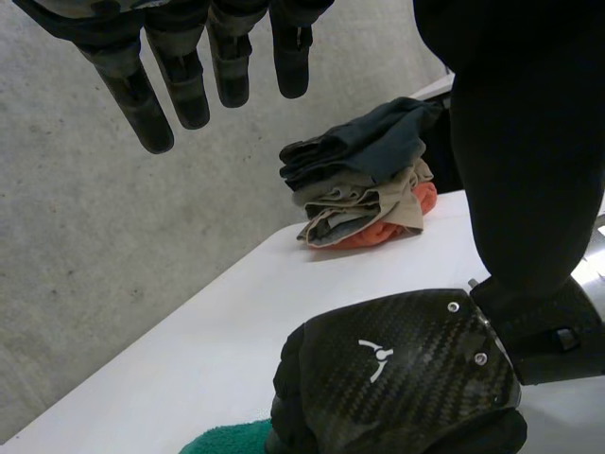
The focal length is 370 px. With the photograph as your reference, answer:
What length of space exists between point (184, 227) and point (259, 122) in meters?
0.392

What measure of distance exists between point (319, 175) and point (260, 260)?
0.938 feet

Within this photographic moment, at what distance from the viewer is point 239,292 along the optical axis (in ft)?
2.285

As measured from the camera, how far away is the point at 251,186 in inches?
38.24

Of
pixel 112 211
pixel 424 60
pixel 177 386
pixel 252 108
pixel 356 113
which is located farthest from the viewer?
pixel 424 60

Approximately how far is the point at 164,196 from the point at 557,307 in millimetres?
734

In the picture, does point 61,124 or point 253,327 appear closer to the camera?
point 253,327

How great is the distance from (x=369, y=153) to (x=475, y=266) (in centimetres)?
21.7

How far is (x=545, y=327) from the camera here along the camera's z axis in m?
0.175

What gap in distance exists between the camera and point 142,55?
770mm

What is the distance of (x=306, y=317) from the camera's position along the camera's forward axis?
1.669 ft

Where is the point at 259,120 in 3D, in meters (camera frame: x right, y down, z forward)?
(-0.122, -0.303, 1.026)

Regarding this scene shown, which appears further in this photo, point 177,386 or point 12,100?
point 12,100

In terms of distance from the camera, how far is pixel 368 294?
0.502 metres

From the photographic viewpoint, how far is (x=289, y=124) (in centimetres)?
112.9

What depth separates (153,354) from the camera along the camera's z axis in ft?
1.958

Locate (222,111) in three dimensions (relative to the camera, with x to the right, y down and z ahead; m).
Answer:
(-0.202, -0.298, 0.925)

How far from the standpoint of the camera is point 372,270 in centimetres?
56.2

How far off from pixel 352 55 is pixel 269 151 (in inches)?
28.70

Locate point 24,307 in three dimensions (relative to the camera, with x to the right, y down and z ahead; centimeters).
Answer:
(-42.9, 11.9, 56.4)

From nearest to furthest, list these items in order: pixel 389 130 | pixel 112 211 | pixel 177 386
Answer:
pixel 177 386, pixel 389 130, pixel 112 211

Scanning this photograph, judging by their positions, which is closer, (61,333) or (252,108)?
(61,333)

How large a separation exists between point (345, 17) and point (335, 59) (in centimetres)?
24.7
